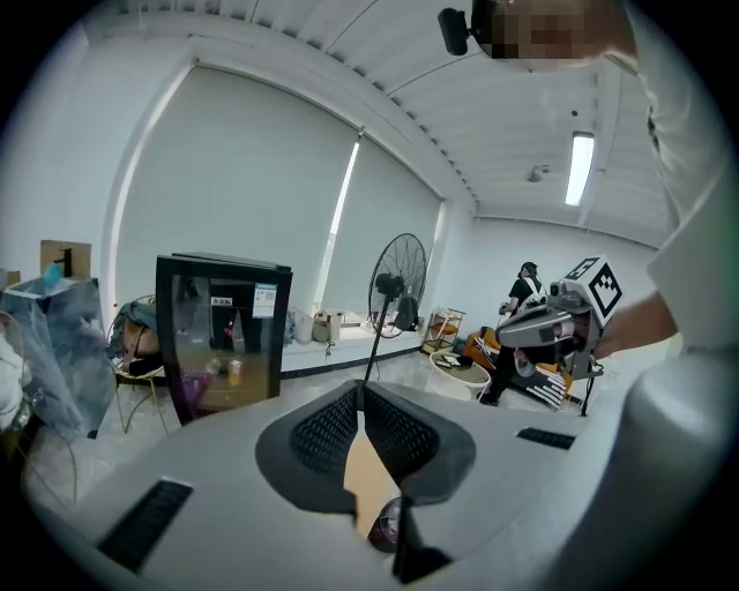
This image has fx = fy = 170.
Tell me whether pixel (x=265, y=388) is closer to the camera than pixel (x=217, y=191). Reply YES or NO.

YES

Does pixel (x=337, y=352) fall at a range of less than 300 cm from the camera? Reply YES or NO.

YES

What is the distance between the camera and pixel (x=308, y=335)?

142.3 cm

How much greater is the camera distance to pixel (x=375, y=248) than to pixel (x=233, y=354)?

145.5 cm

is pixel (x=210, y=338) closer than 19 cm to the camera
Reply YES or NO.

NO

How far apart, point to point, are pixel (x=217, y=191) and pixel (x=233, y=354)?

119.7 cm

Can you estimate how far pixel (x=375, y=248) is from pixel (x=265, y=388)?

169.6 cm

